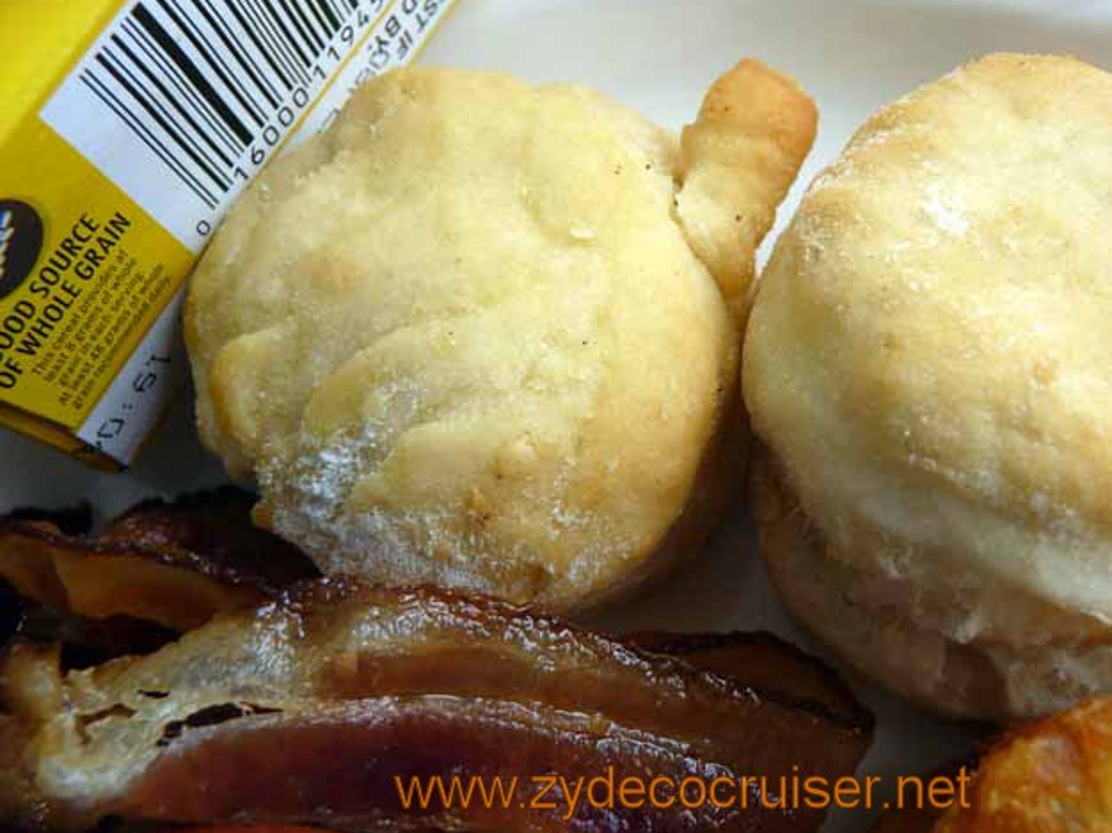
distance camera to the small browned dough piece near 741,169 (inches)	7.3
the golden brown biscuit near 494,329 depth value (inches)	6.7
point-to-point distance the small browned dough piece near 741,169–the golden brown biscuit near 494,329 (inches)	1.3
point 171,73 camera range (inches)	6.8
